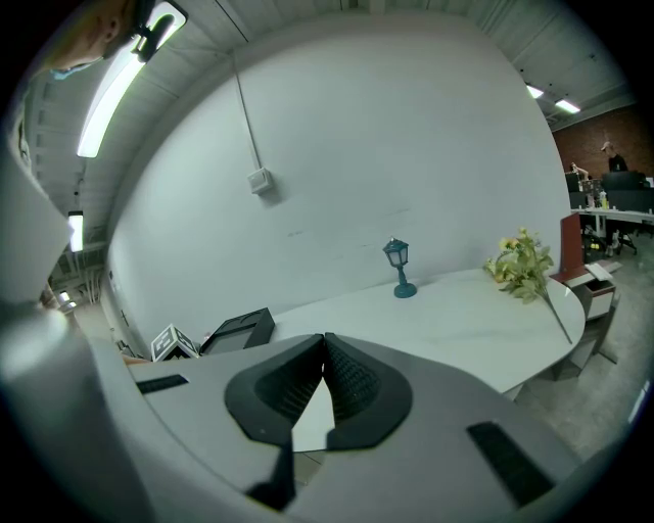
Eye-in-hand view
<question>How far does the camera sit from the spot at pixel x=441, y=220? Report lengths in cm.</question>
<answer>54.2 cm.</answer>
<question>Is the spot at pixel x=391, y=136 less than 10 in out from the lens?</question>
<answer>Nope.</answer>
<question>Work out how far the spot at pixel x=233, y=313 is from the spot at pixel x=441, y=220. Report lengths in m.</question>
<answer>1.137 m.</answer>
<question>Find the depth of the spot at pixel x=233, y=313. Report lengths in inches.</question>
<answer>30.5 in.</answer>
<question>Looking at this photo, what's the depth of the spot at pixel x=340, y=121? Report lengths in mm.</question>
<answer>523 mm.</answer>
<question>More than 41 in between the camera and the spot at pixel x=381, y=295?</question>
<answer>Nope.</answer>
